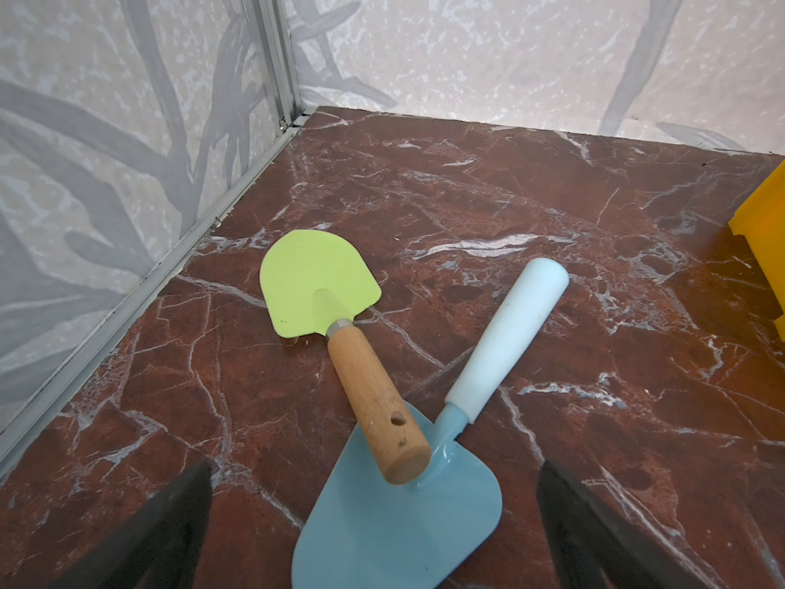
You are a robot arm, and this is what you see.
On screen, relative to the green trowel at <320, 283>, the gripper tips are lower.
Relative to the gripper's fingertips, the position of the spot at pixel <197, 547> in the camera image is lower.
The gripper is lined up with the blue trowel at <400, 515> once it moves 11 millimetres right and 50 millimetres down.
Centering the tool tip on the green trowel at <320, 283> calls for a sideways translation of 36 millimetres left.
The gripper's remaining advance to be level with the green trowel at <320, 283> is 142 millimetres.
